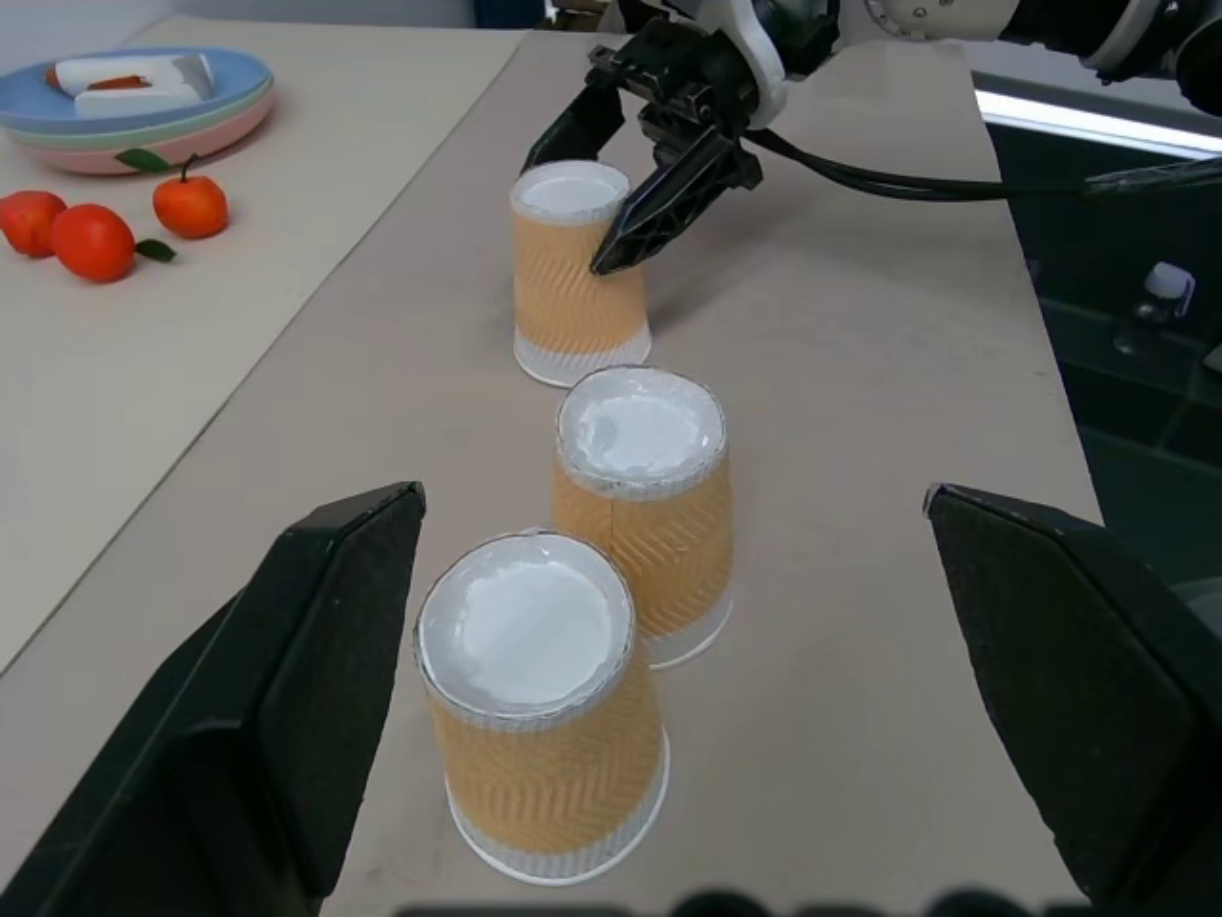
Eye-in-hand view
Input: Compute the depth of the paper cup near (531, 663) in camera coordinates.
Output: 172 millimeters
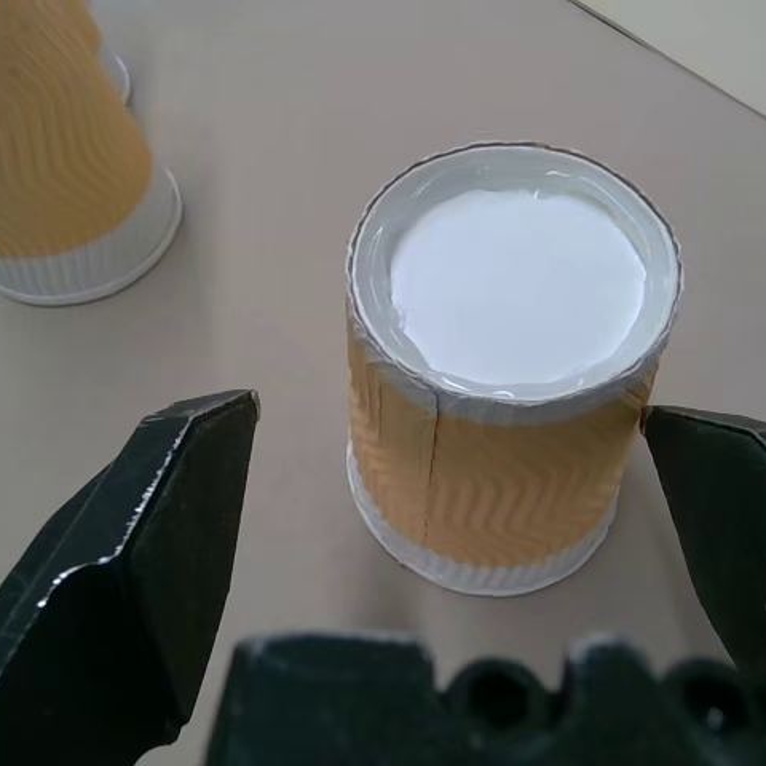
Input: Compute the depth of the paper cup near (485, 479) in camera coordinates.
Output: 111 millimeters
